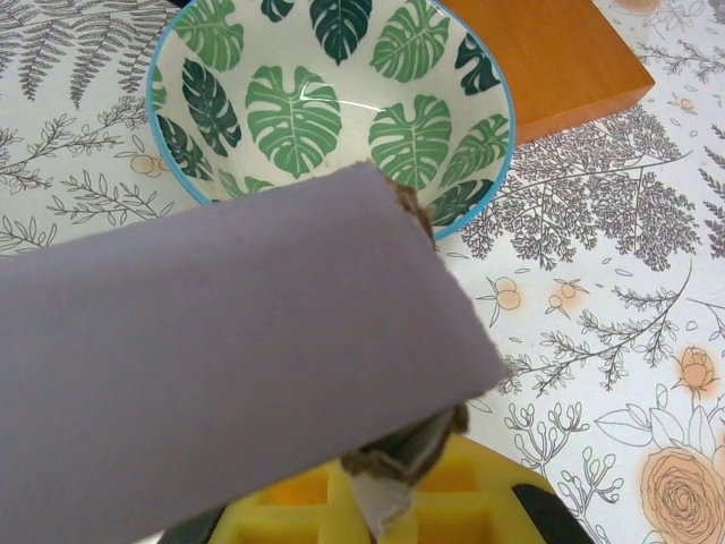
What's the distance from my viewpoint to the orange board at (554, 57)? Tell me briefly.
Maybe 22.8 centimetres.
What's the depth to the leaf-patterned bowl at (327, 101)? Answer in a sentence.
The leaf-patterned bowl at (327, 101) sits about 19.7 centimetres away.
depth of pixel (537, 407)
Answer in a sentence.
I'd estimate 17.8 centimetres.
